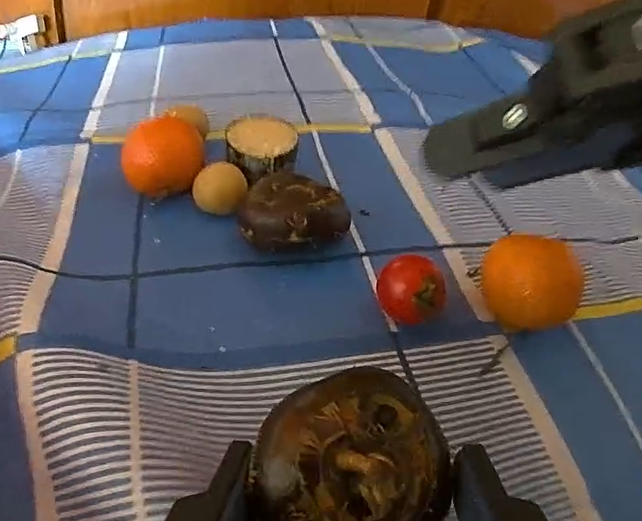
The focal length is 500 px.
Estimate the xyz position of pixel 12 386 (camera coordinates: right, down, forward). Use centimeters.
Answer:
(-10.1, 3.7, 13.5)

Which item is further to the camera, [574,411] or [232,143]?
[232,143]

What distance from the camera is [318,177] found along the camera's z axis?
0.824ft

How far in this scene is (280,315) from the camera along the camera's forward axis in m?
0.183

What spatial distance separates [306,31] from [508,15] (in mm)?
268

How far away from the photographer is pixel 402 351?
0.175 metres

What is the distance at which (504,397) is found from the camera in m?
0.162

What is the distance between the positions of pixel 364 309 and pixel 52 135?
0.211 m

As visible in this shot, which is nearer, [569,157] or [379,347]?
[569,157]

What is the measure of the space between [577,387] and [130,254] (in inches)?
7.33

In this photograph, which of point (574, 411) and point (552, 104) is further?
point (574, 411)

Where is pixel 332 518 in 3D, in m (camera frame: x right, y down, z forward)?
(0.002, 0.053, 0.093)

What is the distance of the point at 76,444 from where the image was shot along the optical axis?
121 mm

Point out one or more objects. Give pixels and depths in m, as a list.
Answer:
- orange (532, 282): 0.166 m
- dark brown rough fruit (352, 480): 0.097 m
- red tomato (410, 288): 0.171 m

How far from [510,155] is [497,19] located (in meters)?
0.485

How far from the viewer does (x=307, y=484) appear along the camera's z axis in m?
0.096

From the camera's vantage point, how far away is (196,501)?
0.288 feet

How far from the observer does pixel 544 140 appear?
0.121m
